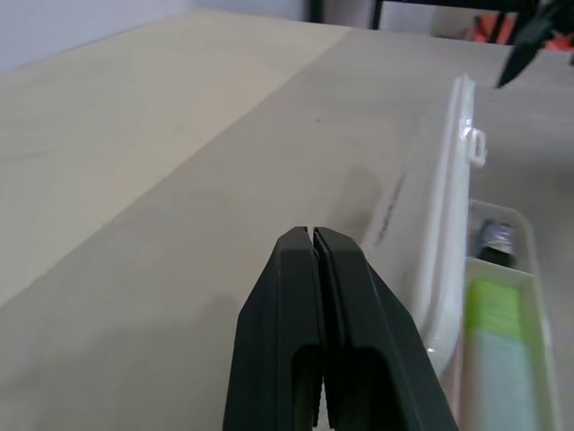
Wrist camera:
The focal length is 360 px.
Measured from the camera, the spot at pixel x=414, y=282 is 99 mm away.
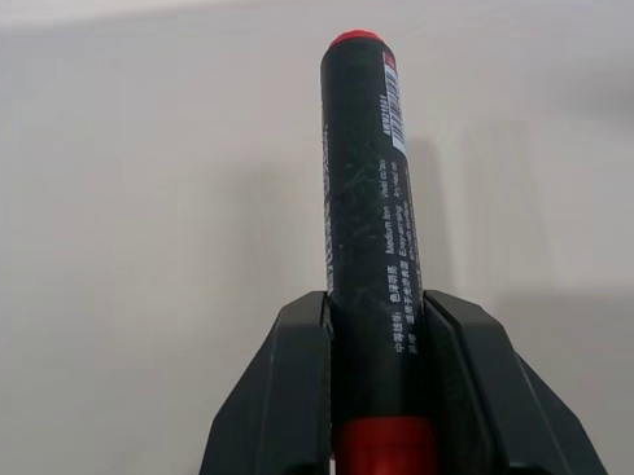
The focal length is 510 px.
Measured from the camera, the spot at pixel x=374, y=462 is 74 mm away.
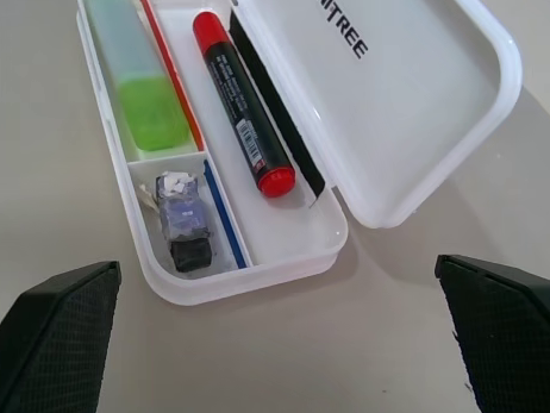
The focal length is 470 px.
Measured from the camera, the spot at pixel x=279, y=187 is 215 mm away.
